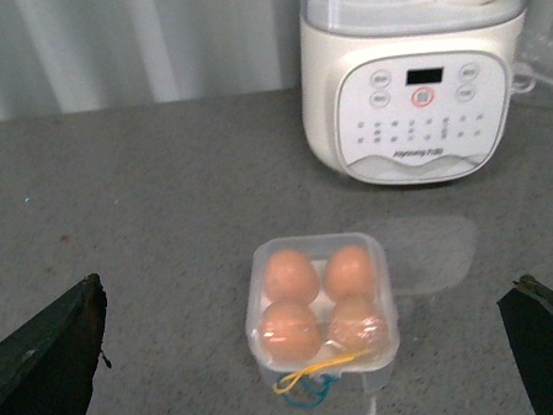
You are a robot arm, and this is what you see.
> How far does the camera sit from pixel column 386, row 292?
338 millimeters.
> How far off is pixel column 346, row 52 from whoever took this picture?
420 millimeters.
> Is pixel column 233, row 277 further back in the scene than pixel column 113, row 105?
No.
